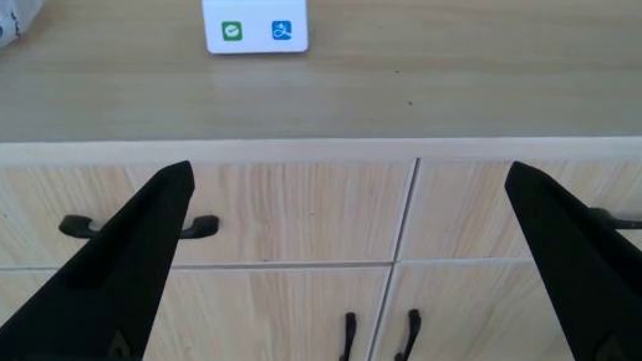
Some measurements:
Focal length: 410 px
sensor-to-drawers seen at (286, 208) distance: 33.4 centimetres
the surface at (565, 154) ↔ the drawers seen at (286, 208) distance: 22.0 centimetres
the surface at (377, 206) distance from viewpoint: 33.6 centimetres
the surface at (528, 316) compared to the surface at (96, 199), nearer: the surface at (96, 199)
the surface at (565, 154) range from camera: 30.9 centimetres
the surface at (299, 207) observed depth: 33.4 centimetres
dist the surface at (377, 206) to the surface at (46, 71): 31.1 centimetres
the surface at (621, 126) z distance from camera: 31.3 centimetres
